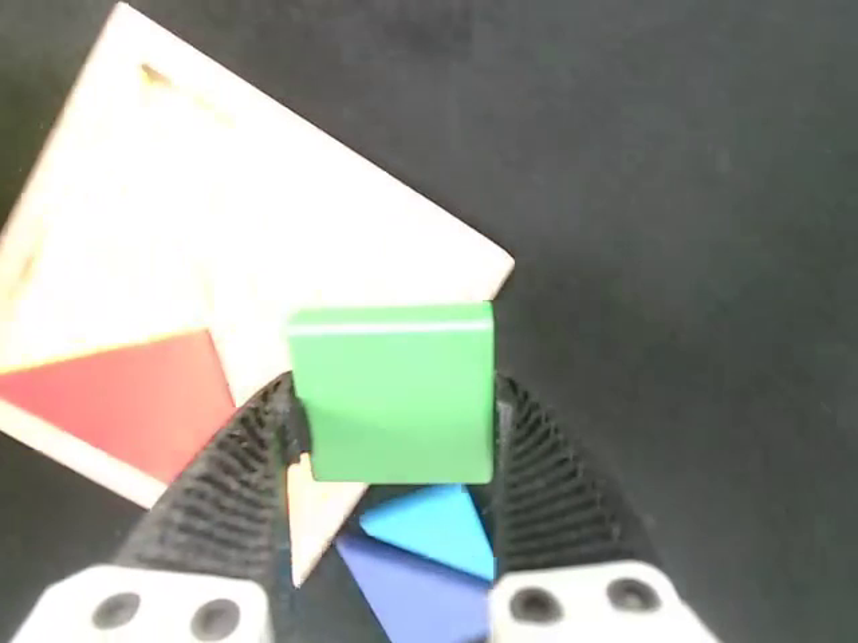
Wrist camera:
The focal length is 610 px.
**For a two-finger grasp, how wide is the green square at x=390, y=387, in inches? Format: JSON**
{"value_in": 1.5}

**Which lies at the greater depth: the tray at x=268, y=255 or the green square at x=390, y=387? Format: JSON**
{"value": "tray"}

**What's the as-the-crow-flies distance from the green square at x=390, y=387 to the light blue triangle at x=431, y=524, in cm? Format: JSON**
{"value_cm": 8.6}

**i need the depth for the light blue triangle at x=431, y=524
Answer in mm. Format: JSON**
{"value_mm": 186}

